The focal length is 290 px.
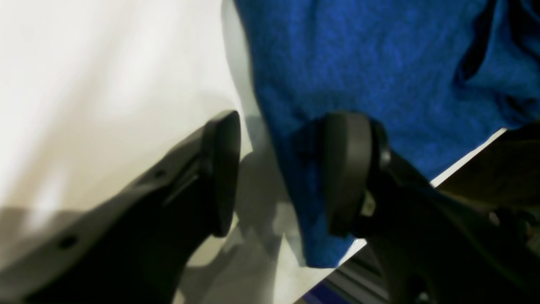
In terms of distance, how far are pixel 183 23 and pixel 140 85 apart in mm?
27

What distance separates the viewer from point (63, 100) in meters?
0.098

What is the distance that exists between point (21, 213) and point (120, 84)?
0.050 metres

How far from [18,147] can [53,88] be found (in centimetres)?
2.1

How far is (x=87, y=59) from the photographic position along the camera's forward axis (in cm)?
9.9

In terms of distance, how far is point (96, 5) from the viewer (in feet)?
0.322

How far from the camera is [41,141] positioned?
0.097m

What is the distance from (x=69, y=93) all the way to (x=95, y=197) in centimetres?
3.5

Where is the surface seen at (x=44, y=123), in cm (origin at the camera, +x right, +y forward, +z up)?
(-7.0, 9.7, 0.9)

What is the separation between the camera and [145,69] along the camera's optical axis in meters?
0.106

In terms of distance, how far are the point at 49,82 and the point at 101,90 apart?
14 mm

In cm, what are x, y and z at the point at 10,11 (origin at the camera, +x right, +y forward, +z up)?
(-7.6, 9.0, 4.1)

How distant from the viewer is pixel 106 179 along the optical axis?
0.347 ft

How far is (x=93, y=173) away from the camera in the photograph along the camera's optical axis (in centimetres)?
10.4

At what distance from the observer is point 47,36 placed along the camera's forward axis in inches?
3.70

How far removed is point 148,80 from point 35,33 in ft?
0.108

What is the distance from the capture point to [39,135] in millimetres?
96

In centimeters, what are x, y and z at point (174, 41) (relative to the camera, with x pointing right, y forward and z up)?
(-3.5, 10.9, 4.0)
